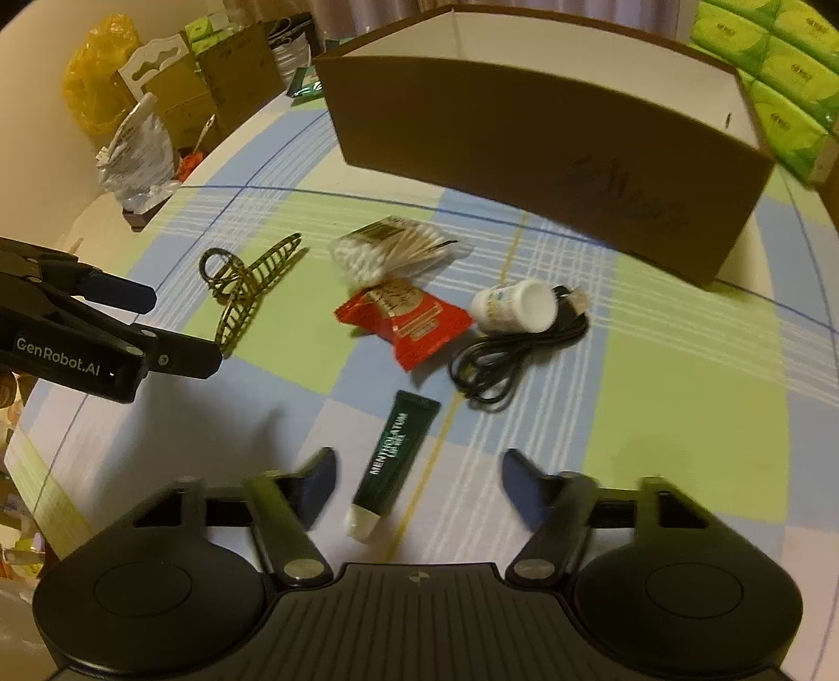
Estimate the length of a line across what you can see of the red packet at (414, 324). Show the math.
True size ≈ 5.4 cm
Opposite edges: (367, 289), (442, 346)
Size in pixels = sqrt((442 - 367)^2 + (346 - 289)^2) = 94 px
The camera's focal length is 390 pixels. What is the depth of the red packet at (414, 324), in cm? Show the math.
Distance = focal length * true size / size in pixels = 390 * 5.4 / 94 = 22.4 cm
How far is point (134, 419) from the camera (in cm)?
23.4
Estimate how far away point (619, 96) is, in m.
0.157
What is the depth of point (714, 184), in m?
0.161
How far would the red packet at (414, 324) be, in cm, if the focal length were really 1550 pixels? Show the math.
Distance = focal length * true size / size in pixels = 1550 * 5.4 / 94 = 89.0 cm
